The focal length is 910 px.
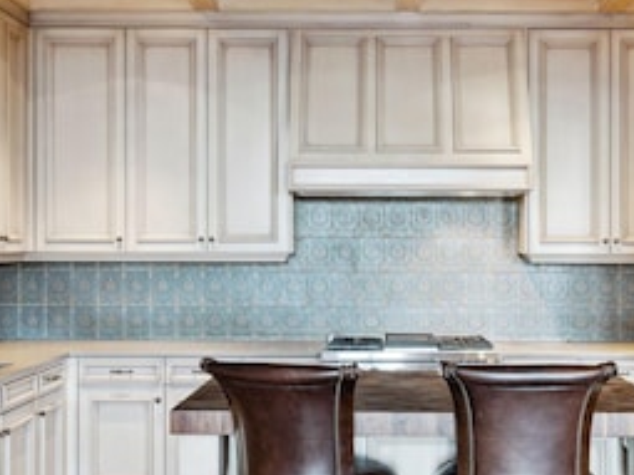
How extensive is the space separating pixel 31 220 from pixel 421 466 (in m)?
2.84

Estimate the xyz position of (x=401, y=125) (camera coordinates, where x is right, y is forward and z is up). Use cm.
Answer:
(45, 475, 58)

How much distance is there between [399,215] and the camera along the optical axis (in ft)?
16.6

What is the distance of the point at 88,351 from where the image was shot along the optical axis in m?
4.61

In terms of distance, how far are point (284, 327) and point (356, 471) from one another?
8.27 feet

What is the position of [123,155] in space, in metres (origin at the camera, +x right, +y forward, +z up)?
(-1.01, 4.88, 0.43)

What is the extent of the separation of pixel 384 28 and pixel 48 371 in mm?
2401

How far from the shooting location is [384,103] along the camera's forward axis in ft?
15.6

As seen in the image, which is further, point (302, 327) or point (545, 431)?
point (302, 327)

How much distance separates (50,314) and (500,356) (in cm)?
250

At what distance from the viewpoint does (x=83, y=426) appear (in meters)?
4.60

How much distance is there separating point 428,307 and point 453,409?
2.53 meters

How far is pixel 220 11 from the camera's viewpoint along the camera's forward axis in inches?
190

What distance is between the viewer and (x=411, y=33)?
4.77 meters

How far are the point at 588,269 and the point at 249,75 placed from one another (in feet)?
6.97

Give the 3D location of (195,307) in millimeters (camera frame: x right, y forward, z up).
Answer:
(-670, 5121, -390)

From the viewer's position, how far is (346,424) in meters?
2.44

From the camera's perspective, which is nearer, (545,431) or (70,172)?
(545,431)

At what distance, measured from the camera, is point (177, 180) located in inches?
192

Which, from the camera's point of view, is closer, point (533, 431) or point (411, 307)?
point (533, 431)

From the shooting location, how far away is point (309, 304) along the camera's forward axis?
16.6 feet
